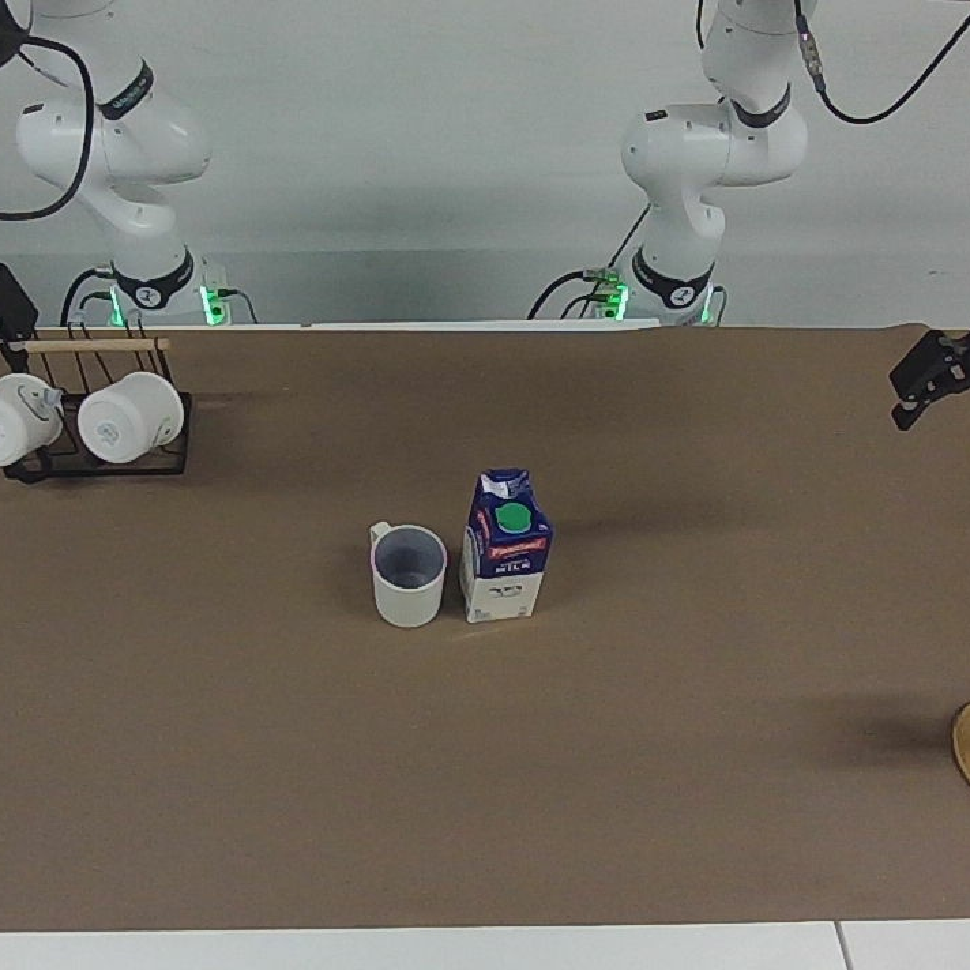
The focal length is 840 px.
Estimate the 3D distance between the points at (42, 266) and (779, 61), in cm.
154.8
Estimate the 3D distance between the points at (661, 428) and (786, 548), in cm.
22.8
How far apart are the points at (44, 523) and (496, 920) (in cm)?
69.4
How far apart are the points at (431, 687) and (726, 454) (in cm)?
51.4
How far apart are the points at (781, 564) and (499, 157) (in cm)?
107.2
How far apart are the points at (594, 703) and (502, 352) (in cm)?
54.1
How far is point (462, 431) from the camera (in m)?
1.137
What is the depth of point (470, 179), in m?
1.757
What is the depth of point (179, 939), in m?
0.774
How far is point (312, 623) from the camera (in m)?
0.964
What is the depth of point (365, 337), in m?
1.241
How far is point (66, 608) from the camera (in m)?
0.967
